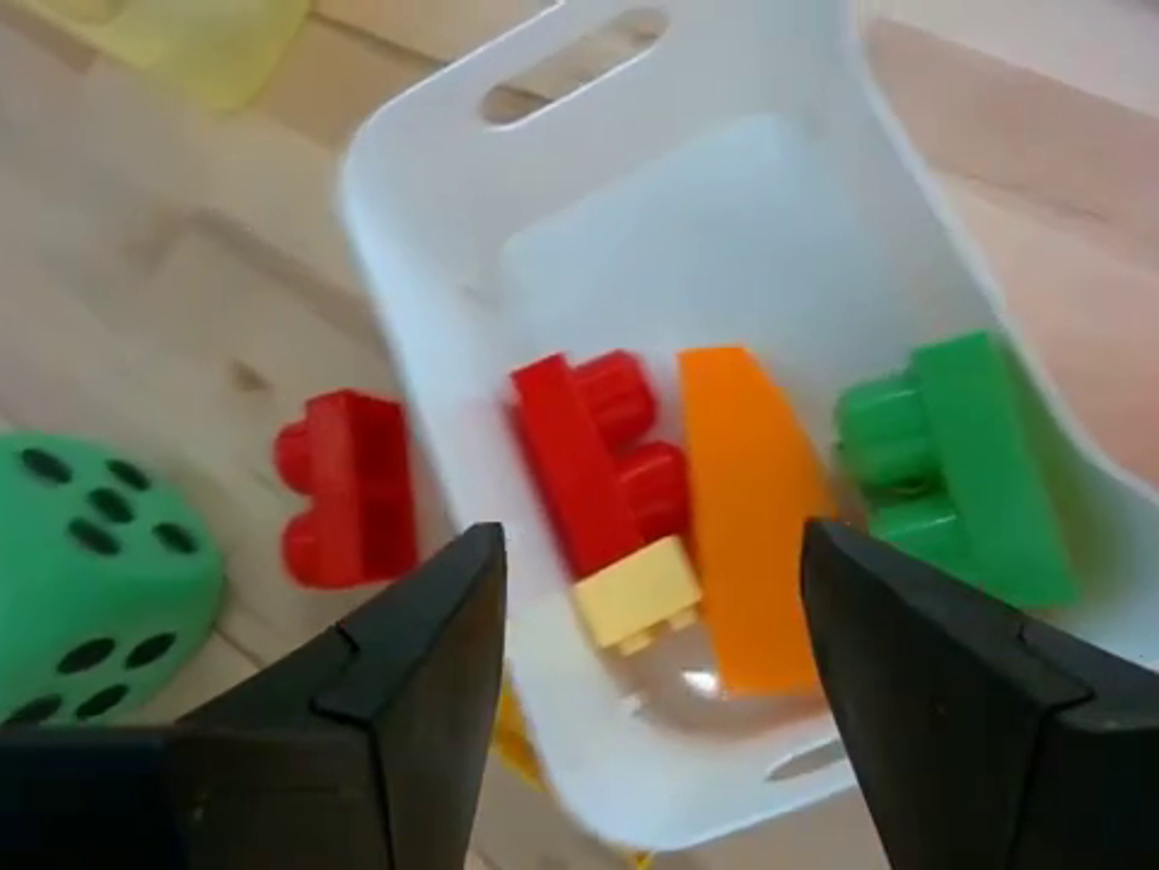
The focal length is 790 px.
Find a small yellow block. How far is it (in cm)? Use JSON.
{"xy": [636, 593], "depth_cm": 21.5}
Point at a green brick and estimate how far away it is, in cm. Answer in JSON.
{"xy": [957, 460], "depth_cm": 18.1}
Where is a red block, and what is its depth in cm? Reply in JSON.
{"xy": [595, 455], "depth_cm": 22.7}
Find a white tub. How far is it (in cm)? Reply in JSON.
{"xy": [551, 146], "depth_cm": 24.6}
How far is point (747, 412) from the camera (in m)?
0.216
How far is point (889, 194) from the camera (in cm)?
24.9
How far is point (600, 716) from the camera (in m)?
0.200
